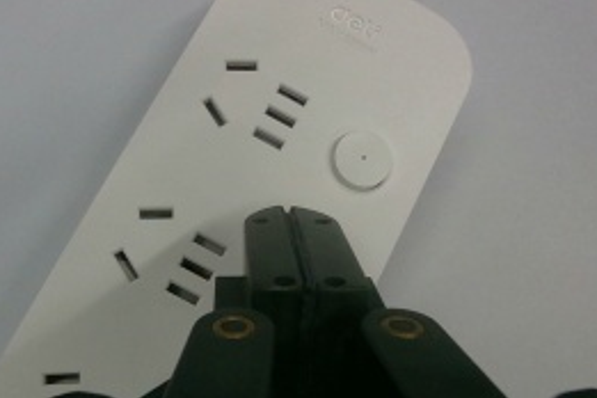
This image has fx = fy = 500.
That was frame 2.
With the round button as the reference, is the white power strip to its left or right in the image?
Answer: Left
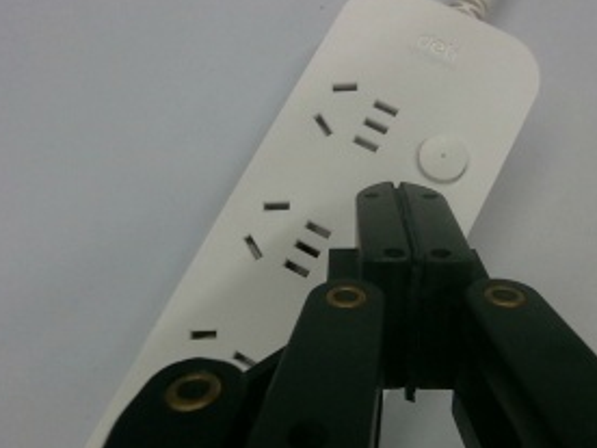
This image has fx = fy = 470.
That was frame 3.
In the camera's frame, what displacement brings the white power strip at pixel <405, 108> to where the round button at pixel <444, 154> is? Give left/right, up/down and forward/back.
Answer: 1.1 centimetres right, 1.5 centimetres down, 0.5 centimetres back
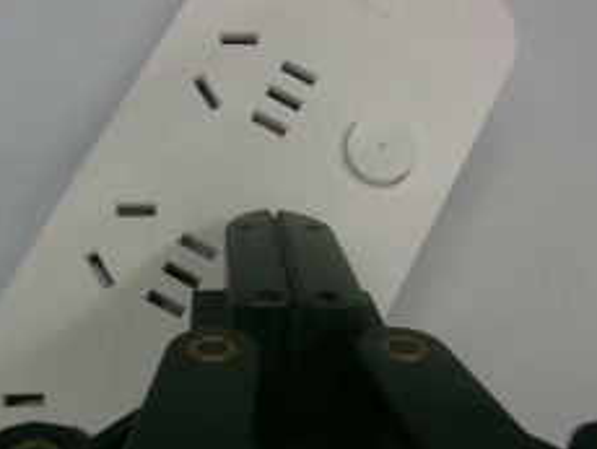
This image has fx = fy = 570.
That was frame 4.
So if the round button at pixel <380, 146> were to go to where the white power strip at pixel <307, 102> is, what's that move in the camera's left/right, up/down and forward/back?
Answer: 1.5 centimetres left, 1.0 centimetres up, 0.2 centimetres forward
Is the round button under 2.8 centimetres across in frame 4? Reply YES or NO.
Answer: YES
